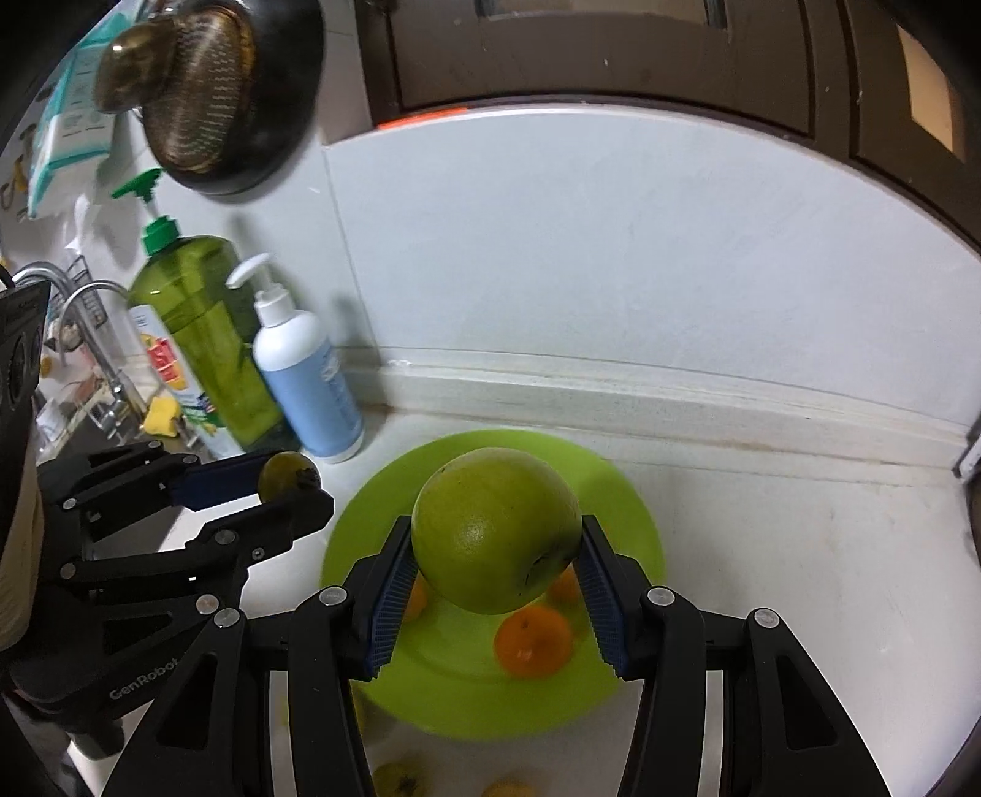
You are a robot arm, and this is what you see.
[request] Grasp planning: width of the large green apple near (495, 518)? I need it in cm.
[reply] 4.5 cm
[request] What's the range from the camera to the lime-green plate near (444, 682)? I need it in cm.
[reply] 17.6 cm
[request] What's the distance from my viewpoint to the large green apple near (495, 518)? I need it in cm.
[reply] 8.8 cm
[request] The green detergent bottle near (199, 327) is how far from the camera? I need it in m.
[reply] 0.208 m
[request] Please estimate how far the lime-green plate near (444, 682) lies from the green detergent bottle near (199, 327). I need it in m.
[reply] 0.289 m
